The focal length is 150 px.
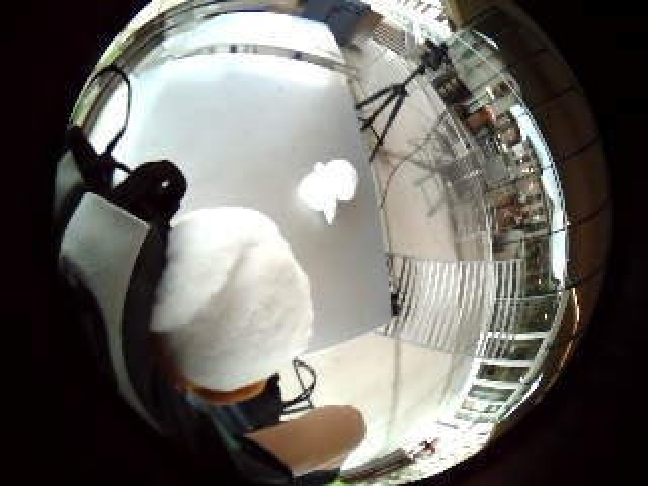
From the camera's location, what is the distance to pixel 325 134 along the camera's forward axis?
43.4cm

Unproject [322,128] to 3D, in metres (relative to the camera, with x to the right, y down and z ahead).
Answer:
(-0.020, -0.344, 0.435)

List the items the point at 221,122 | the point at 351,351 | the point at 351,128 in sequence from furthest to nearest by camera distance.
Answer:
1. the point at 351,351
2. the point at 351,128
3. the point at 221,122

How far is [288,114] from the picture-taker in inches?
15.60

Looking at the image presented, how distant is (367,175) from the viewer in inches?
18.50

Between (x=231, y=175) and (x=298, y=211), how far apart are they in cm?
19.0

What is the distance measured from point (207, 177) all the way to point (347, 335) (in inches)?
21.45

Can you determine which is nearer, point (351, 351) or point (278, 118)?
point (278, 118)

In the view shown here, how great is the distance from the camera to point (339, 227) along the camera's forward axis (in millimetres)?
407

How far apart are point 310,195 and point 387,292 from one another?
36.9 centimetres

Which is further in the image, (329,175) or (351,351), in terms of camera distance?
(351,351)

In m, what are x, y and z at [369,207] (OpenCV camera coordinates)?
(0.124, -0.081, 0.455)

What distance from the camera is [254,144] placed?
1.133ft

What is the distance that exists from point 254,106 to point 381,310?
75.7cm

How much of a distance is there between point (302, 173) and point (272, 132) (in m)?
0.158

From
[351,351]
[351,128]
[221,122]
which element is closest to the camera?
[221,122]

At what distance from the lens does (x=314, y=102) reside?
0.443 m

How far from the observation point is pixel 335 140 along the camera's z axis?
44.5 centimetres

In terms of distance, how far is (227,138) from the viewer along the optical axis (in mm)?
317

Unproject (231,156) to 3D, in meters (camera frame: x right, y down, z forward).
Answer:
(-0.246, -0.195, 0.318)

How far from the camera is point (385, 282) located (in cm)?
44.4

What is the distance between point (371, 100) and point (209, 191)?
80.6 cm

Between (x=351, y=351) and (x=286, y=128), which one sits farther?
(x=351, y=351)
